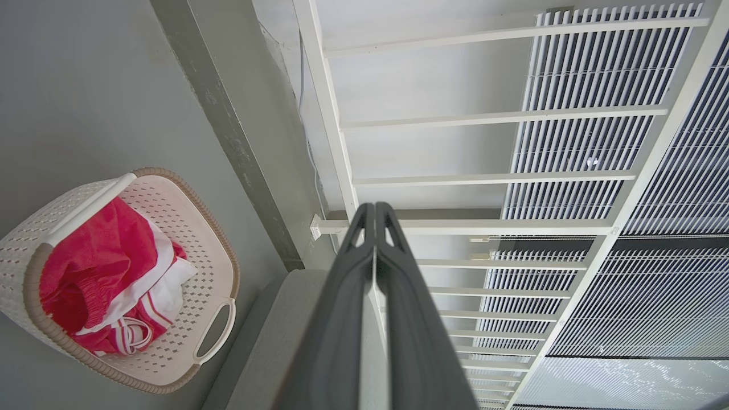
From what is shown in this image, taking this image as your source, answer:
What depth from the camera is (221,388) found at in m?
0.557

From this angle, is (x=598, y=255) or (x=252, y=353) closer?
(x=252, y=353)

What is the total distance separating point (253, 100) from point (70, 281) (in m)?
0.510

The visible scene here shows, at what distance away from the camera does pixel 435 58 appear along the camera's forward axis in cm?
83.5

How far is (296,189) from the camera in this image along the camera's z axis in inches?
35.88

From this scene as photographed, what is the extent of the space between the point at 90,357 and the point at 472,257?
45.33 inches

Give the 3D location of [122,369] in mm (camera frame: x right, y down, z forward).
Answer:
(-346, 249, 374)

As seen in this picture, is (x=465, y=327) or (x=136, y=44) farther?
(x=465, y=327)

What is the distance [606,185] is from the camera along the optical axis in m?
0.820

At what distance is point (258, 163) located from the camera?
70.5cm

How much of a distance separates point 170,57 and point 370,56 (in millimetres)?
536

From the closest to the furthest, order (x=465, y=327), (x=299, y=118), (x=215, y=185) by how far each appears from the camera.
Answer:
(x=215, y=185), (x=299, y=118), (x=465, y=327)

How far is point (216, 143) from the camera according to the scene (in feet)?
2.177

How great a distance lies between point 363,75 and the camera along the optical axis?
89.6cm

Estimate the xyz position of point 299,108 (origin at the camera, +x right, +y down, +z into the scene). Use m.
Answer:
(-0.224, -0.297, 0.953)

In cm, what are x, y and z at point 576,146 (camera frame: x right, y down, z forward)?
(58.0, -13.3, 75.5)

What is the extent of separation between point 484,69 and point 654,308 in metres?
1.343

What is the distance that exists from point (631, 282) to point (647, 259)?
136mm

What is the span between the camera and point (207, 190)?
0.629 m

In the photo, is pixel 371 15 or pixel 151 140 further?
pixel 371 15

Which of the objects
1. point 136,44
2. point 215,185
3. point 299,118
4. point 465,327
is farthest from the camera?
point 465,327

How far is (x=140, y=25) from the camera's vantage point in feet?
1.567

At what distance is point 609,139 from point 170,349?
3.549 feet
